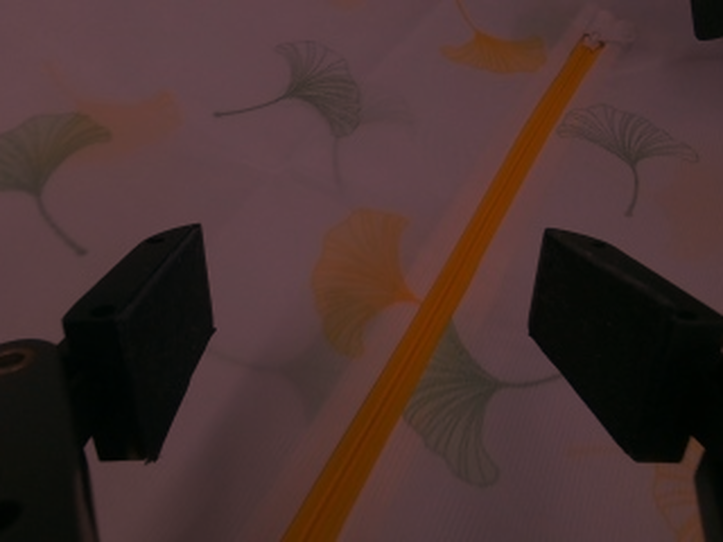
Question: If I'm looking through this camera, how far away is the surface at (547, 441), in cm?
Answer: 14.6 centimetres

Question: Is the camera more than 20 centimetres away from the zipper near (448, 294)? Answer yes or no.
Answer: no

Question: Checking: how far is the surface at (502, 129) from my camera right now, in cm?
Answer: 20.9 centimetres

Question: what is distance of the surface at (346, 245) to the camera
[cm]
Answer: 16.8 centimetres

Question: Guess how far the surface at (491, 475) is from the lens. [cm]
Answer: 13.8 centimetres

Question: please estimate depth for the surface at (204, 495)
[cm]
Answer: 12.3 centimetres

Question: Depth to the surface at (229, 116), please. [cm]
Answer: 18.7 centimetres

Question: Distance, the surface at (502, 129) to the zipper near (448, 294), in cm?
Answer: 8.6 centimetres

